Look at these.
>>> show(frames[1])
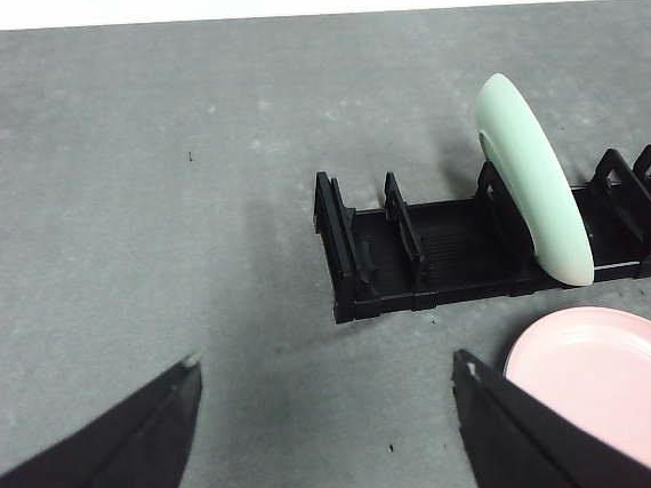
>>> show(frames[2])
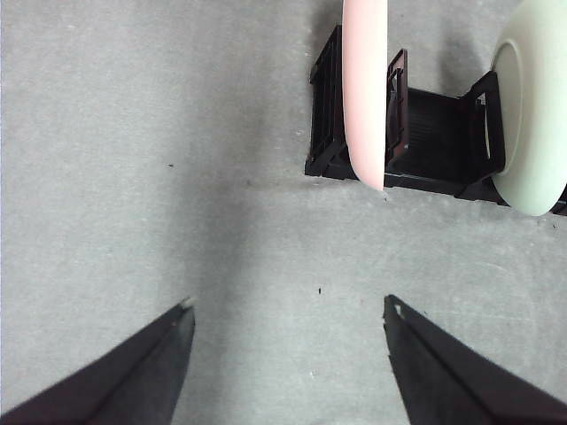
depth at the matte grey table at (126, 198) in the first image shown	55 cm
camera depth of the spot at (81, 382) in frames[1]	43 cm
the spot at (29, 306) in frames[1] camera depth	47 cm
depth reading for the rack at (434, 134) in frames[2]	45 cm
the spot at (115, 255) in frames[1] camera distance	50 cm
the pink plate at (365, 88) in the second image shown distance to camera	26 cm
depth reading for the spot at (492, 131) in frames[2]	39 cm
